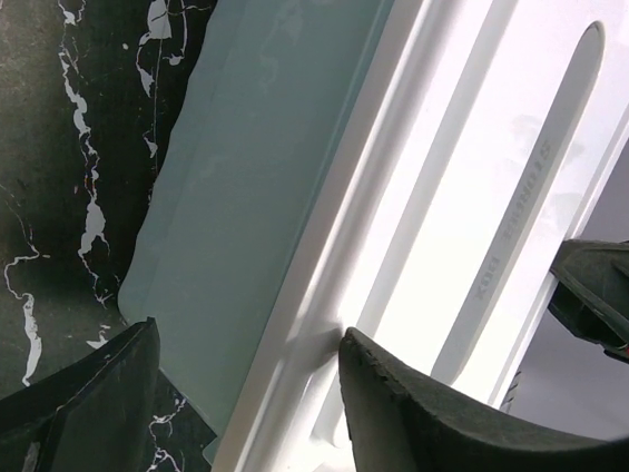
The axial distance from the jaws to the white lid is 7 centimetres.
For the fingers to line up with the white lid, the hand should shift 9 centimetres to the right.
